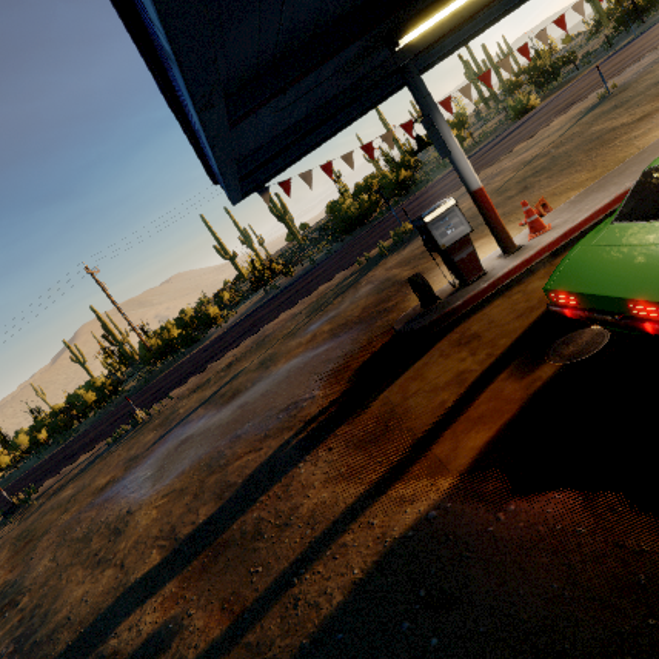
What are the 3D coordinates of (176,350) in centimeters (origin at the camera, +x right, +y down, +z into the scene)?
(-992, 136, 3112)

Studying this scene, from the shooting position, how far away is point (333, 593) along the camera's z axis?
4430 millimetres

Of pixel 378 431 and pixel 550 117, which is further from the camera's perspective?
pixel 550 117

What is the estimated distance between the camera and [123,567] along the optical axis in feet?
25.3

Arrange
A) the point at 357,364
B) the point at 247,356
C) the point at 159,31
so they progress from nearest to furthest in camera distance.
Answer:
the point at 159,31, the point at 357,364, the point at 247,356

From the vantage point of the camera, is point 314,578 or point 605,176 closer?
point 314,578

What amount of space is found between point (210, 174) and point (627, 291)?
7.49 m

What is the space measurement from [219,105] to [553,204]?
31.1 ft

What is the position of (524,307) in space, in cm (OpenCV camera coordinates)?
(288, -32, 755)

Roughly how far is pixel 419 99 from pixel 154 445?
11148mm

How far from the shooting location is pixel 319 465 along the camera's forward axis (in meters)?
6.85

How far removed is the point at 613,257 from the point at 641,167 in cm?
612

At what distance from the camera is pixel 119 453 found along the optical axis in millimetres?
15846

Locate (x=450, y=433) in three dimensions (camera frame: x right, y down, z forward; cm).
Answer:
(136, 119, 568)

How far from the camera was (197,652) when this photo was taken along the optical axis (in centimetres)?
480

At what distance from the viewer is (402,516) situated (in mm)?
4853

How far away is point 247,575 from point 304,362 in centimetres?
690

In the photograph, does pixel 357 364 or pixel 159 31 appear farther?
pixel 357 364

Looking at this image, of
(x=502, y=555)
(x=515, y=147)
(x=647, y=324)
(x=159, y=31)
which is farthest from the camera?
(x=515, y=147)

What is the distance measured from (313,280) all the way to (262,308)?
13.8ft

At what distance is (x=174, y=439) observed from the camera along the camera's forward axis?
13149mm

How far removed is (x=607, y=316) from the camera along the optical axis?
4.57m

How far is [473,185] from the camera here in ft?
30.1
